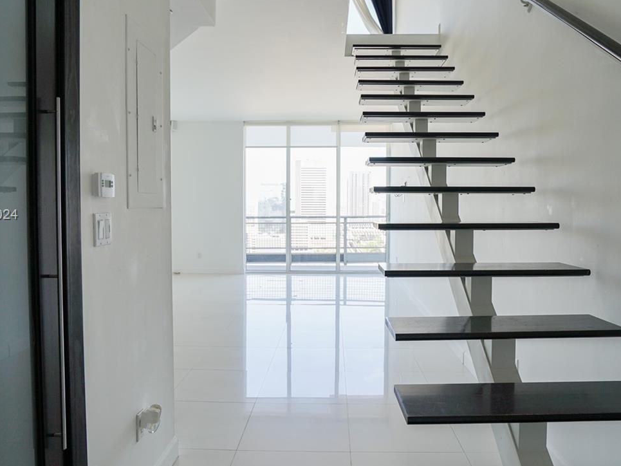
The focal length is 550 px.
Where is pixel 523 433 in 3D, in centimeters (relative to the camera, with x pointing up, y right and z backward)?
(-61, 65, -169)

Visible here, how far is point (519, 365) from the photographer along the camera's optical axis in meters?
2.88

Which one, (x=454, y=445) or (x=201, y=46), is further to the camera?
(x=201, y=46)

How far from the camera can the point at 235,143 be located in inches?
362

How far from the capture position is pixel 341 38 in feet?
15.3

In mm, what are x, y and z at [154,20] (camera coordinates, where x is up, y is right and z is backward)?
(932, -685, -2407)

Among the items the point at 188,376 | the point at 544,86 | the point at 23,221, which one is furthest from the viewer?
the point at 188,376

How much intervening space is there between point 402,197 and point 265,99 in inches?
89.1

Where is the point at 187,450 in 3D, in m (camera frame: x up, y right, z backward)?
(-1.08, -0.61, -2.79)

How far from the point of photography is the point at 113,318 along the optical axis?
200 centimetres

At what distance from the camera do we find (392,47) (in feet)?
16.1

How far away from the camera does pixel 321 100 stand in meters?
7.42

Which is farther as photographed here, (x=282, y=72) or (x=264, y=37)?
(x=282, y=72)

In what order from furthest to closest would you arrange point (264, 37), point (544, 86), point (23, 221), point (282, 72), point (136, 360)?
point (282, 72) > point (264, 37) > point (544, 86) > point (136, 360) > point (23, 221)

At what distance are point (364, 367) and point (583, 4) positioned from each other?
2.74 meters

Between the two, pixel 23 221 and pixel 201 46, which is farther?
pixel 201 46

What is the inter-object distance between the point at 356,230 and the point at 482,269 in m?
7.19

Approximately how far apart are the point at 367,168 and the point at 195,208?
2.98 meters

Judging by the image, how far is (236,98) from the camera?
722 centimetres

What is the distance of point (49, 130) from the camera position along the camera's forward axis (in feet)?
5.15

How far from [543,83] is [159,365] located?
227cm

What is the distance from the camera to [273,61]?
5356mm

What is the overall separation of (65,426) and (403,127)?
3.35 metres
